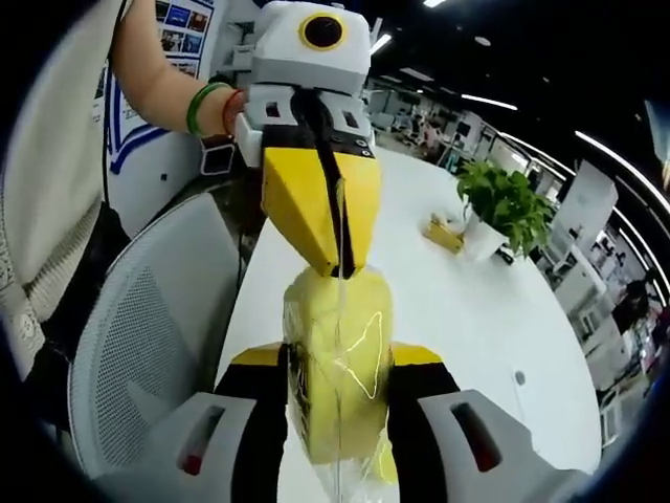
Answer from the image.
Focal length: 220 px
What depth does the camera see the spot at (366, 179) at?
About 8.0 centimeters
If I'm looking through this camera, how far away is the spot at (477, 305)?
About 46.2 centimeters
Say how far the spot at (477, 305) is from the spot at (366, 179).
About 54.2 centimeters
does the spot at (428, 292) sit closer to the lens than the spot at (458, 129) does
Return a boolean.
True
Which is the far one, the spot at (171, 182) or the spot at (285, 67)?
The spot at (171, 182)
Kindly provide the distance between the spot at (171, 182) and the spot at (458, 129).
About 572.2 centimeters
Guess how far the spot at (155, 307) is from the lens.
About 19.5 centimeters
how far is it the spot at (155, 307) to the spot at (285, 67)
About 28.0 centimeters
